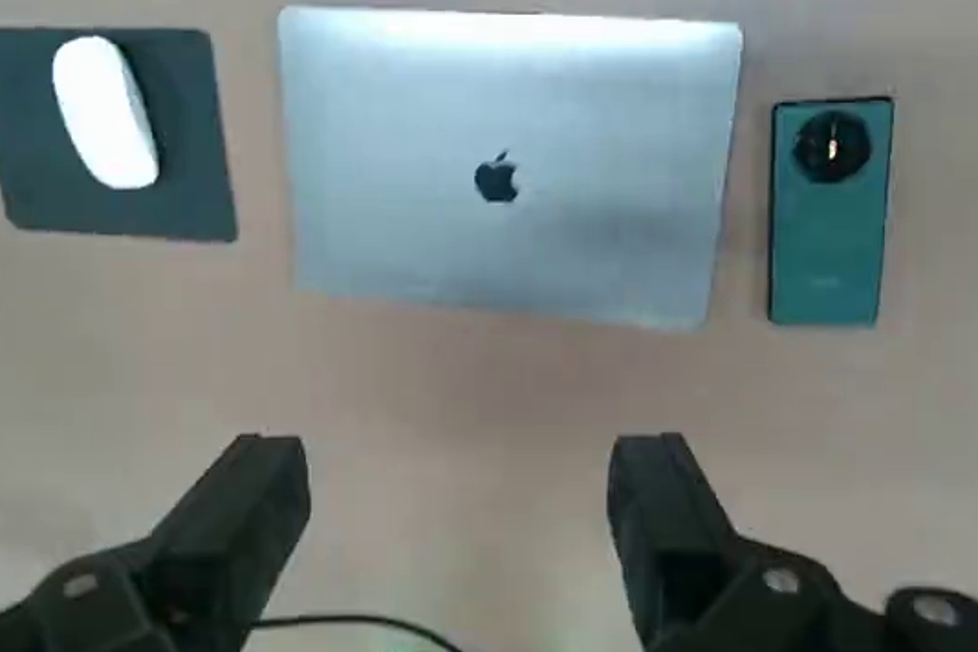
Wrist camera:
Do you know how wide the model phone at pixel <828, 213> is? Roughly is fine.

roughly 3 inches

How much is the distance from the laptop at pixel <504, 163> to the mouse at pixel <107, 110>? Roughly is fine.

Somewhere around 12 inches.

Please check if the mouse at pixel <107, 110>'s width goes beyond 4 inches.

No.

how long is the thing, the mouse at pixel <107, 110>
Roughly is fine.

It measures roughly 4 inches.

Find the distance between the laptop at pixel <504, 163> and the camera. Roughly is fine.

It's 19 inches away.

